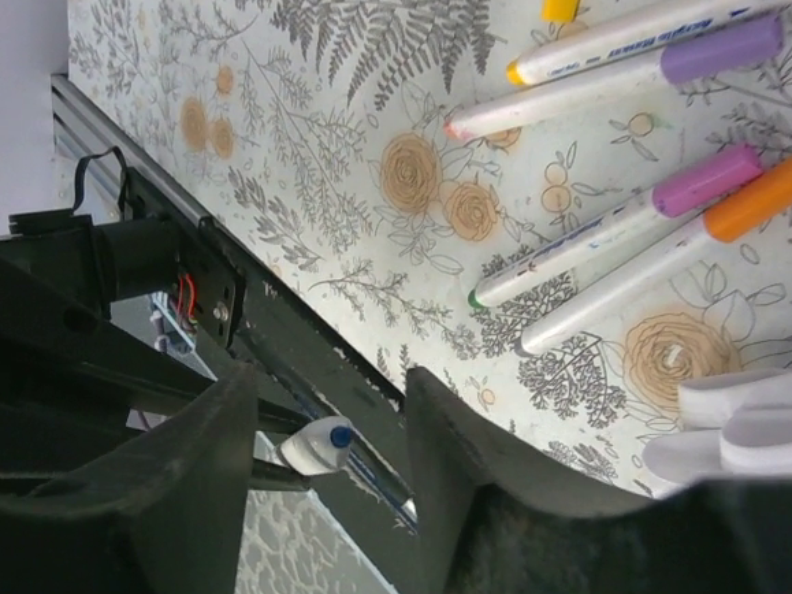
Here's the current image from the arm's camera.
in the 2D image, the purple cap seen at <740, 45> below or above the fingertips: above
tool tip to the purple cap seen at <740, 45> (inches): 6.2
